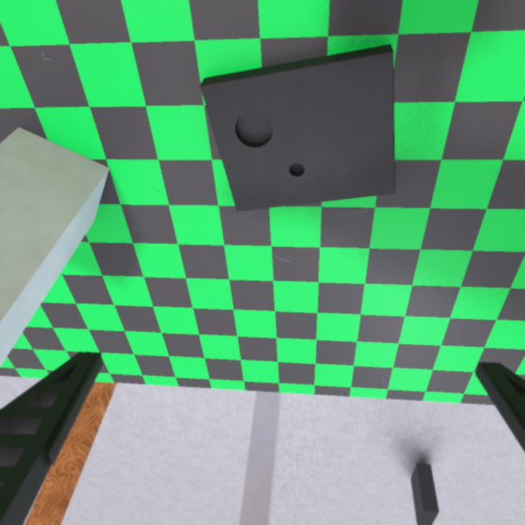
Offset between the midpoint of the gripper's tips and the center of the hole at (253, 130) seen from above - 1.1 in
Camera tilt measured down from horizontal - 48 deg
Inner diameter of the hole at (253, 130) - 0.8 in
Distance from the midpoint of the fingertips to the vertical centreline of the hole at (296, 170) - 1.1 in
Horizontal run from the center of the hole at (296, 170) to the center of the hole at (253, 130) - 1.3 in
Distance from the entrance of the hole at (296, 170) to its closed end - 0.2 in
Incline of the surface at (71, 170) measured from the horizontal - 90 deg
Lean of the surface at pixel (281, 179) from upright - 90 deg
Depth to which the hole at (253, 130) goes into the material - 0.2 in
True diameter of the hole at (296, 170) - 0.3 in
